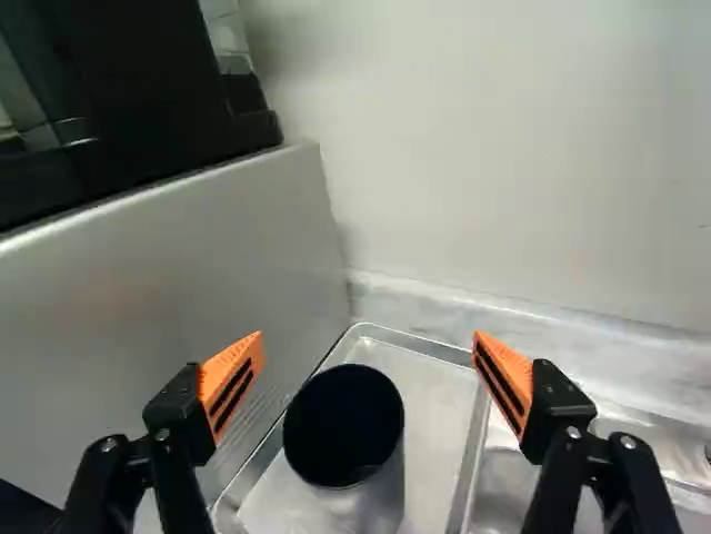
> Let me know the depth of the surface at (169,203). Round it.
19 centimeters from the camera.
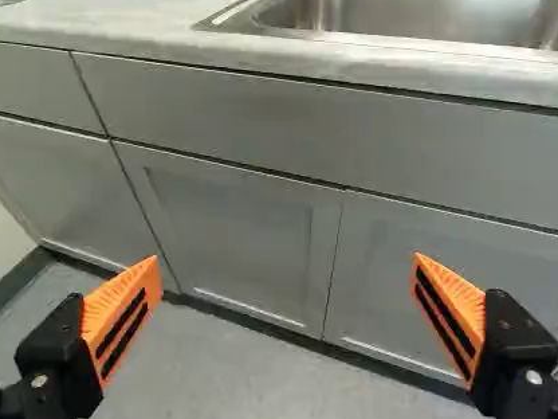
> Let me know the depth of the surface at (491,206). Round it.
39 centimeters from the camera.
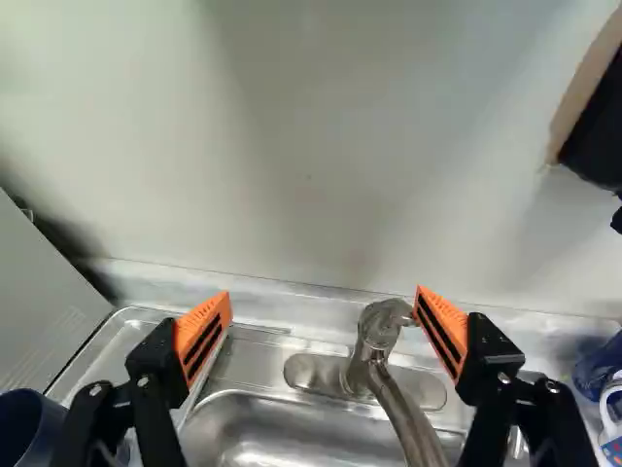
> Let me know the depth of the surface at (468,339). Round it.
12 centimeters from the camera.
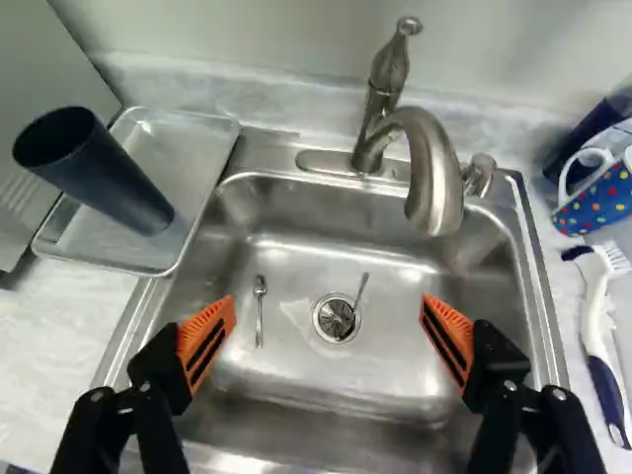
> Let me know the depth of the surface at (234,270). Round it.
51 centimeters from the camera.
